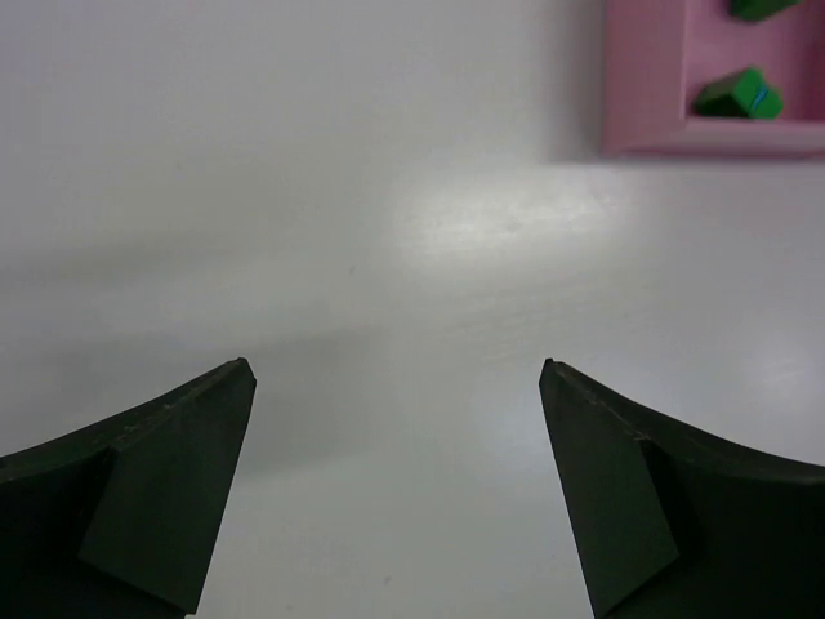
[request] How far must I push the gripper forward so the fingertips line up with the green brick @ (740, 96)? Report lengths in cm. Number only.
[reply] 18.6
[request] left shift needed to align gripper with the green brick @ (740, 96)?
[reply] No.
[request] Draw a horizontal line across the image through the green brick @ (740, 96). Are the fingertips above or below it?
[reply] Below.
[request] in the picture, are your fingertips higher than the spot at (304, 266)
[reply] No.
